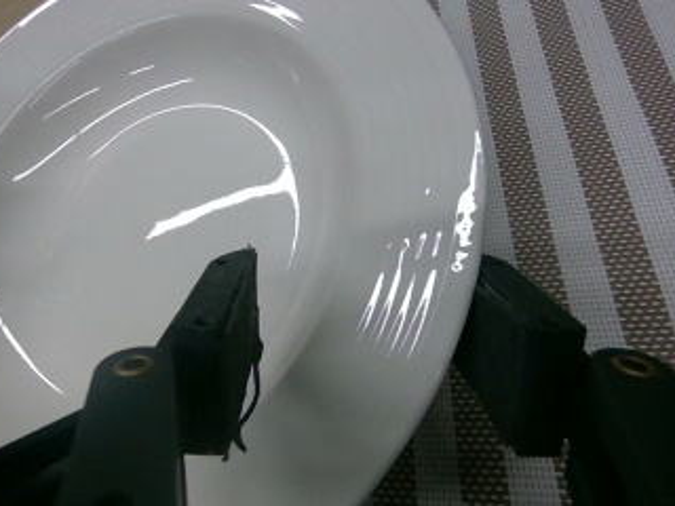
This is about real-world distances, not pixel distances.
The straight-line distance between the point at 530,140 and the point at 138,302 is 0.142 m.
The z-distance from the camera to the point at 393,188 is 0.093 m.
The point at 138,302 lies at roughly 0.148 m from the camera.
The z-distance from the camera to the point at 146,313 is 0.143 m.
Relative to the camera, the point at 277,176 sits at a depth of 0.147 m.
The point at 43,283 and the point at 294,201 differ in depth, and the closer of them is the point at 294,201.
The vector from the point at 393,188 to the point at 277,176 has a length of 0.063 m.
